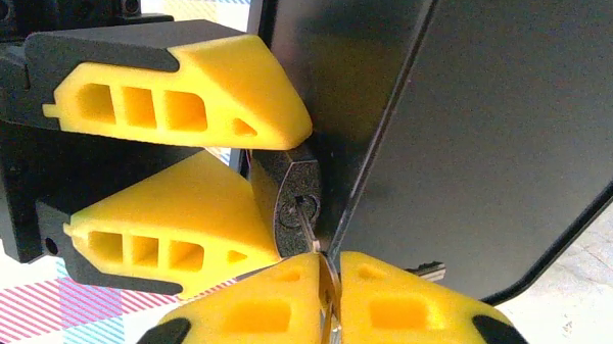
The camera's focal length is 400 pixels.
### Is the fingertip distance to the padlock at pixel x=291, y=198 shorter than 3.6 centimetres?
yes

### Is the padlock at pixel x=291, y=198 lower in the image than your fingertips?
no

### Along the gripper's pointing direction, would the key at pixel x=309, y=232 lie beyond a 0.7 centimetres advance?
yes

